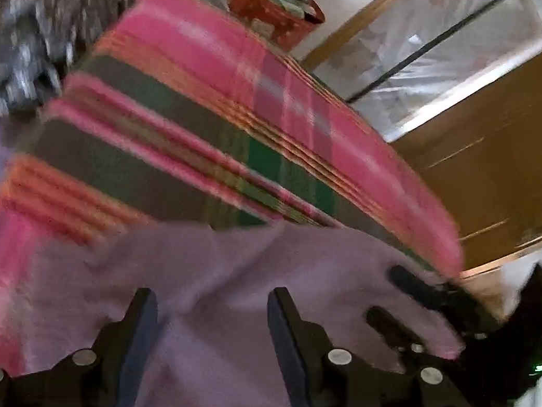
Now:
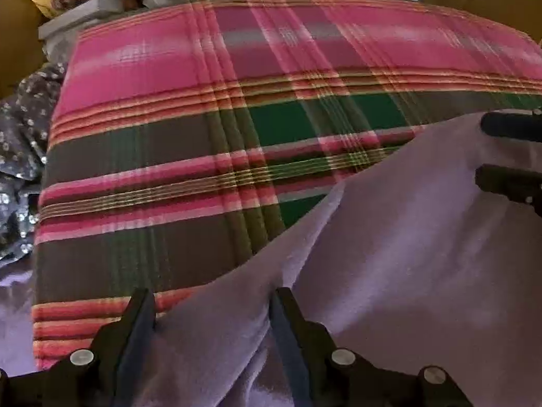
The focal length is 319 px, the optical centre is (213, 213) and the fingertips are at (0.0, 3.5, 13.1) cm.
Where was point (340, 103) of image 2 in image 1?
[303, 174]
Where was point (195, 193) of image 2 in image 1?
[190, 163]
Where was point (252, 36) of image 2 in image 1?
[276, 89]
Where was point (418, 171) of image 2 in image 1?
[329, 247]
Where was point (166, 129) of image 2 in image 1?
[191, 106]
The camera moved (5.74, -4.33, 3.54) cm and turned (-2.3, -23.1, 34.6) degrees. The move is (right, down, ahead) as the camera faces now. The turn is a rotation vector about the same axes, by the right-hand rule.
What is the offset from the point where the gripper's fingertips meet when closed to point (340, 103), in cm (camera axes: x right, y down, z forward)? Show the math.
In image 1: (303, 174)
Lens distortion: too large to triangulate
Depth by eye ≈ 20.3 cm
Right of the camera ≈ 9.0 cm
Down from the camera ≈ -7.8 cm
Offset = (right, down, depth) - fingertips = (9.0, -7.8, 20.3) - (0.0, 3.5, 13.1) = (9.0, -11.3, 7.2) cm
If I closed now, would that point be between the fingertips? no
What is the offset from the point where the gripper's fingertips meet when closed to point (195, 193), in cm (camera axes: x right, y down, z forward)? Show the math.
In image 1: (190, 163)
Lens distortion: small
With the camera's turn undone = (190, 163) rotated by (2.3, 23.1, -34.6) degrees = (284, 132)
Disparity in x = 284 - 195 = 89 px
Pixels from centre = 284 - 213 = 71 px
Depth = (focal length · move right - pixels from centre · move ahead) / disparity = (319 · 5.74 - 71 · 3.54) / 89 = (1831.06 - 251.34) / 89 = 1579.72 / 89 = 17.7 cm
Right of the camera = (x - centre x) · depth / focal length = (195 - 213) · 17.7 / 319 = -1.0 cm
Down from the camera = (y - centre y) · depth / focal length = (193 - 213) · 17.7 / 319 = -1.1 cm
Offset = (right, down, depth) - fingertips = (-1.0, -1.1, 17.7) - (0.0, 3.5, 13.1) = (-1.0, -4.6, 4.6) cm
If I closed now, would that point be between the fingertips? no
